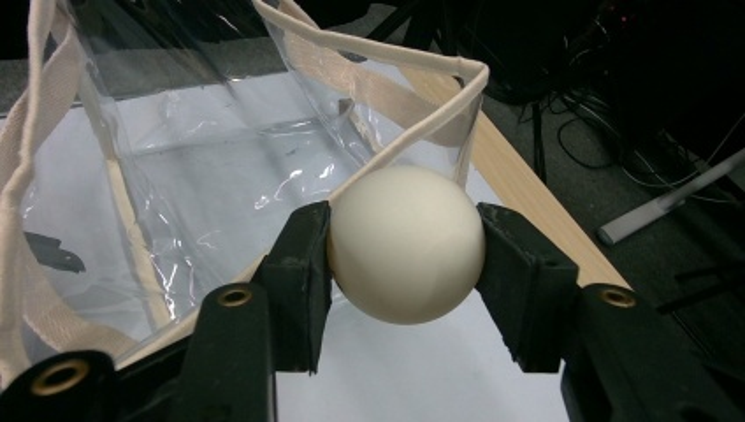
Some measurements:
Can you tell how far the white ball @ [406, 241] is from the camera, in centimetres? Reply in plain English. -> Relative to the camera, the white ball @ [406, 241] sits at a depth of 8.1cm.
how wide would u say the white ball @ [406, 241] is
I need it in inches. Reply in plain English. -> The white ball @ [406, 241] has a width of 1.4in.
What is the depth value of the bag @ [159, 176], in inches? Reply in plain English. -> The distance from the camera to the bag @ [159, 176] is 13.4in.
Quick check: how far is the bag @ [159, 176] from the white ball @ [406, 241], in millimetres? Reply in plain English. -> The Euclidean distance from the bag @ [159, 176] to the white ball @ [406, 241] measures 327mm.
